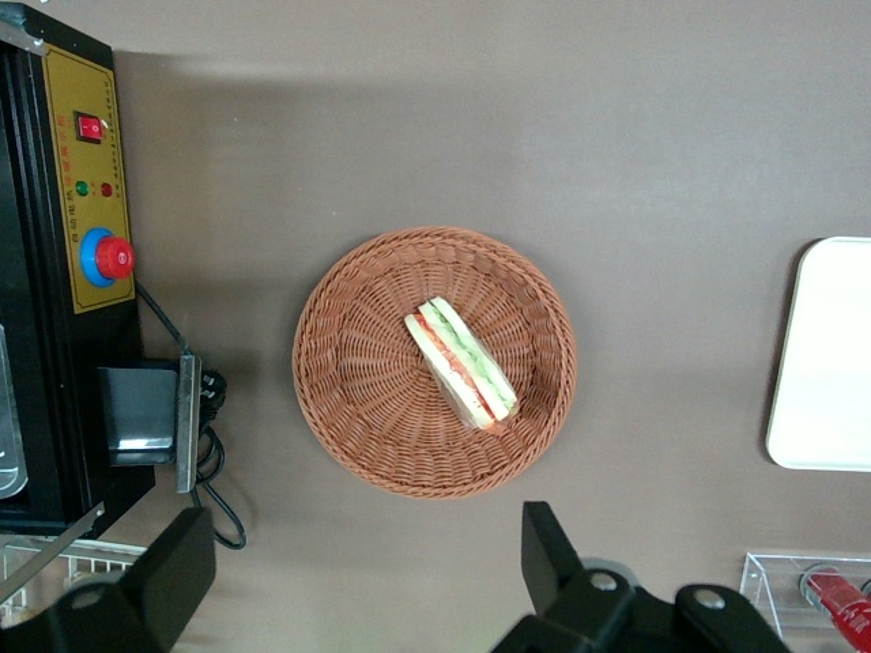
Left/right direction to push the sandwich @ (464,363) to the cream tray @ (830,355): right.
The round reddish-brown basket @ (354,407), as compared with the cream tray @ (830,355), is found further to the left in the image.
